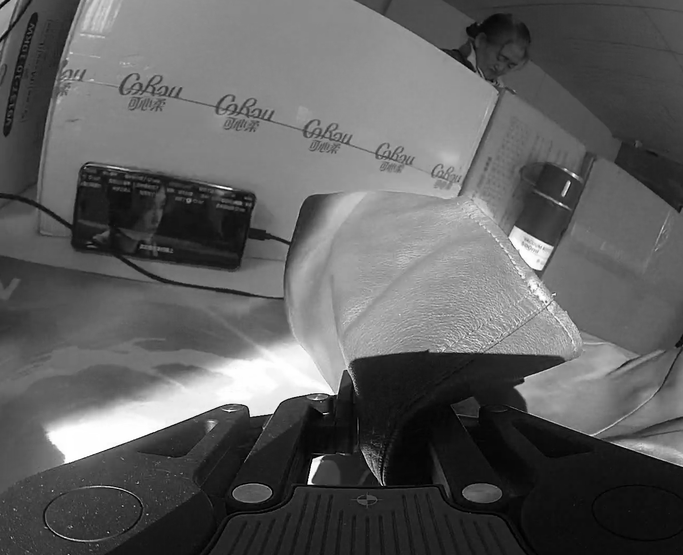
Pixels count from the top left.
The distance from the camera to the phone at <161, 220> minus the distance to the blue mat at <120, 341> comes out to 9.6 cm.
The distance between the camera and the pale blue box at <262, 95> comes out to 31.3 cm.
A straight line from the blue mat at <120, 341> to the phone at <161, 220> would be 13.0 cm long.
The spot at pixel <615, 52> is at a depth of 253.4 cm.
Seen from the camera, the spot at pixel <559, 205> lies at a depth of 45.8 cm.
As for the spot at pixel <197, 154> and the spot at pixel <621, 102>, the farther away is the spot at pixel <621, 102>.
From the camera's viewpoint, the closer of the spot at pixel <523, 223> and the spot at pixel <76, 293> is the spot at pixel <76, 293>.
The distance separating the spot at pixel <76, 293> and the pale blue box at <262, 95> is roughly 22.1 cm.
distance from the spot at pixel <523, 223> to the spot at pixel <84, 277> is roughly 50.8 cm
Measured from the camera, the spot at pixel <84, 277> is 25.1 cm away.
